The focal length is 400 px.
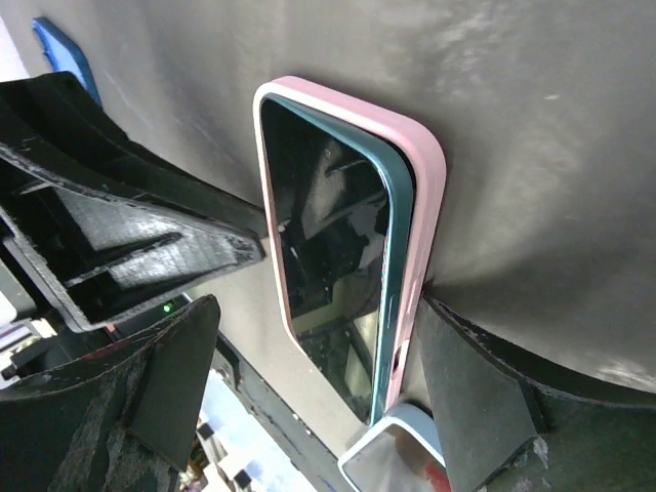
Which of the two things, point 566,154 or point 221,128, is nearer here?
point 566,154

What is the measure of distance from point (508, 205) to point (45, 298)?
7.08 inches

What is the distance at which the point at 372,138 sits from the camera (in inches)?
4.35

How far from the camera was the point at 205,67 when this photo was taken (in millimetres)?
174

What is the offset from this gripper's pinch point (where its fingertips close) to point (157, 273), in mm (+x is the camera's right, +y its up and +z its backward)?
(-72, 10, -28)

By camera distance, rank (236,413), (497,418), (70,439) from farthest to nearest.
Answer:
(236,413) → (497,418) → (70,439)

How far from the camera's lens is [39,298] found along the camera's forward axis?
0.164 meters

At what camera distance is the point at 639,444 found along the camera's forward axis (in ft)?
0.162

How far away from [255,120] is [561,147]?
3.93 inches

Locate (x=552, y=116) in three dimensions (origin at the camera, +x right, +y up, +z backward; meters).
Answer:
(0.049, 0.029, -0.086)

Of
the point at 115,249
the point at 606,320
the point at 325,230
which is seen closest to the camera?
the point at 606,320

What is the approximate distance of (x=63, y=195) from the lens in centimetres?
15.6

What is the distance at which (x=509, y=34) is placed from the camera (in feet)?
0.276

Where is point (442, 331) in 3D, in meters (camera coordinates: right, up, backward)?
(0.034, -0.024, -0.118)

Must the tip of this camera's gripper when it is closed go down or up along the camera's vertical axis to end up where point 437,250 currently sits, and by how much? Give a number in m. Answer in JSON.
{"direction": "up", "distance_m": 0.020}

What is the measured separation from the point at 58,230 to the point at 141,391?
4.34 inches

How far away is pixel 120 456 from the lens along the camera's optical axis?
76 millimetres

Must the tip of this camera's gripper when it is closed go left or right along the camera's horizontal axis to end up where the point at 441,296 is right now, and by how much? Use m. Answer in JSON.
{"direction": "right", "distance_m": 0.044}

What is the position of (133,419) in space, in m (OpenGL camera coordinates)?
(-0.039, -0.035, -0.081)

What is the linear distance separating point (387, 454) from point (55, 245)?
190 mm

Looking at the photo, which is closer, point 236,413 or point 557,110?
point 557,110

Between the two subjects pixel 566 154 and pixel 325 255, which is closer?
pixel 566 154

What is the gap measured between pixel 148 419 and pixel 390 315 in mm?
83

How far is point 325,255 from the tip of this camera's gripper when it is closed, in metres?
0.019

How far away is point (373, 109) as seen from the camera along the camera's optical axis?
0.113 meters

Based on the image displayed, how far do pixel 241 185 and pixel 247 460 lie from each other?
0.635 meters

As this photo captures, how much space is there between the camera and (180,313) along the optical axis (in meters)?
0.124
